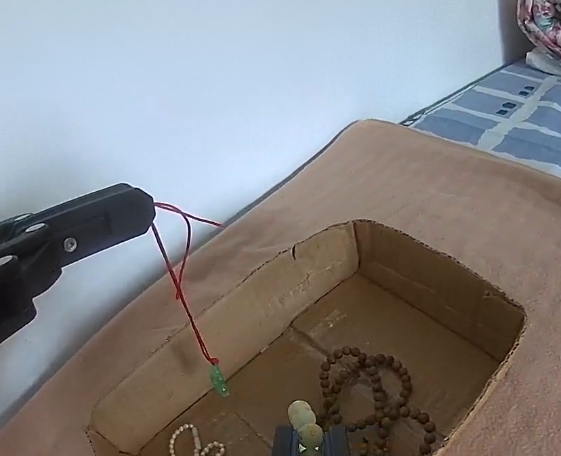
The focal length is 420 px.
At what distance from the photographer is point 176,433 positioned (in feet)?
0.875

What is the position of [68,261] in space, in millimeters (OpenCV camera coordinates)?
(-71, 8, 126)

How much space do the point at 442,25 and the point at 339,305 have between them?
0.636 m

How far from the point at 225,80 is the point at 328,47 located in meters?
0.167

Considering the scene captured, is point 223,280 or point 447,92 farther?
point 447,92

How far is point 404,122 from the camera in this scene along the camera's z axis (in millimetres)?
689

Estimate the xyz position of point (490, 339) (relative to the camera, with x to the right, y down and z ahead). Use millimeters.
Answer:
(150, 73, 261)

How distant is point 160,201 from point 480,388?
1.131ft

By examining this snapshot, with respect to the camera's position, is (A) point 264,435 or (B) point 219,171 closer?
(A) point 264,435

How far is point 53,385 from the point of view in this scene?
13.39 inches

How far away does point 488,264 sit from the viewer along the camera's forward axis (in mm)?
351

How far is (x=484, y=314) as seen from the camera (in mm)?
259

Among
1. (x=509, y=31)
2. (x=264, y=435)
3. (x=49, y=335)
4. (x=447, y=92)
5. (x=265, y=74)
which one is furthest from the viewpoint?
(x=509, y=31)

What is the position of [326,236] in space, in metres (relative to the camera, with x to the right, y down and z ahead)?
(0.036, 0.006, 0.328)

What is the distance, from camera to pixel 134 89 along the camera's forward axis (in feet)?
1.204

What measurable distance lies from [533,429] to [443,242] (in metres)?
0.203

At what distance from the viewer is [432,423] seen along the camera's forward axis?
237 millimetres

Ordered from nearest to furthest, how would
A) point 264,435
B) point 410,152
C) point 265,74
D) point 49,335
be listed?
point 264,435, point 49,335, point 265,74, point 410,152

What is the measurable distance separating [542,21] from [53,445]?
1181mm

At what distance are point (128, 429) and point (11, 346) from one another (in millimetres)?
180

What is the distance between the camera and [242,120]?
46.7cm

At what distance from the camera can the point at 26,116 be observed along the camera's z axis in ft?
0.987

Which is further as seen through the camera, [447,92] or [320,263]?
[447,92]
